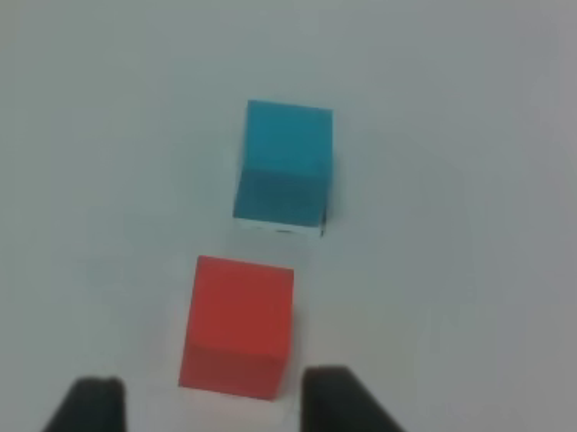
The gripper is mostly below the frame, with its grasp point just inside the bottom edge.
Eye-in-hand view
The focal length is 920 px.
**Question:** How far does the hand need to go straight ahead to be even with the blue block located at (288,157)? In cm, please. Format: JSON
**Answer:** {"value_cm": 28}

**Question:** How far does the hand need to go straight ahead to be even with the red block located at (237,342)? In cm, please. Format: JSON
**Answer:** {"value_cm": 20}

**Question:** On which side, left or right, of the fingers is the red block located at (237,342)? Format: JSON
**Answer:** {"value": "right"}

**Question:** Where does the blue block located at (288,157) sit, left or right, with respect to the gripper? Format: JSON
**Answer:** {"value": "right"}

